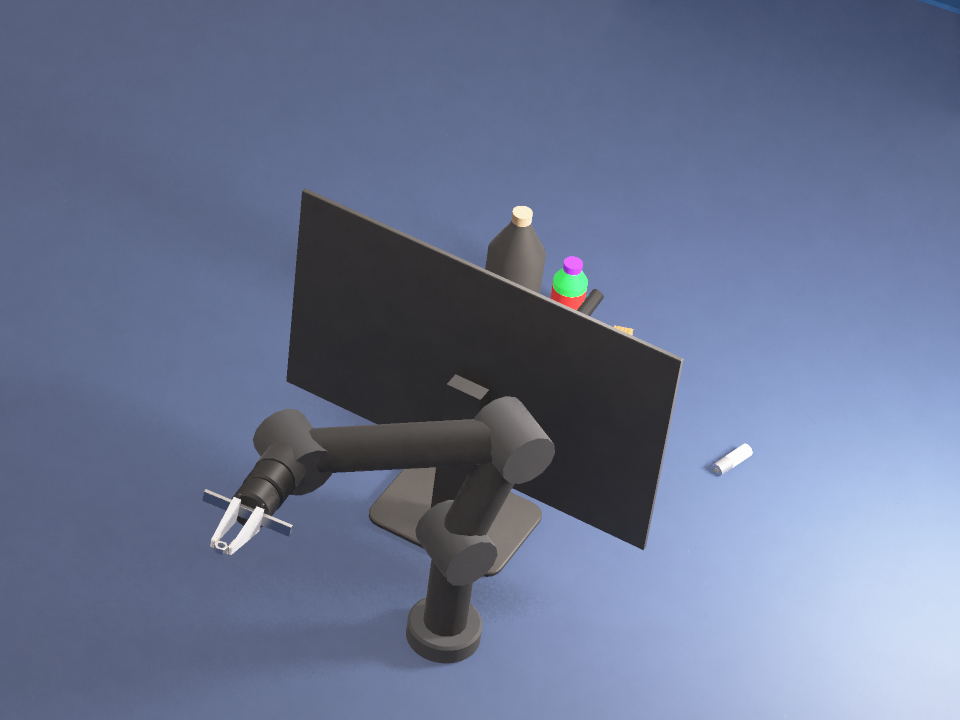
### Can you tell how far the battery at (731, 459) is from the camera? Answer in m. Round it. Just the number.
4.8

### What is the distance between the camera and the monitor at (467, 353)? Answer in m. Round it. Just the number.
4.4

### how far away is the point at (203, 437) from the camera in this shot
Answer in m. Round it. Just the number.
4.7

### I'm wondering how far the battery at (731, 459) is from the monitor at (467, 353). Answer in m. Round it. Just the number.
0.5

### Find the depth of the point at (623, 480). Answer in m. Round it. Just the number.
4.4

### distance camera the point at (1, 323)
Answer in m. Round it. Just the number.
4.9

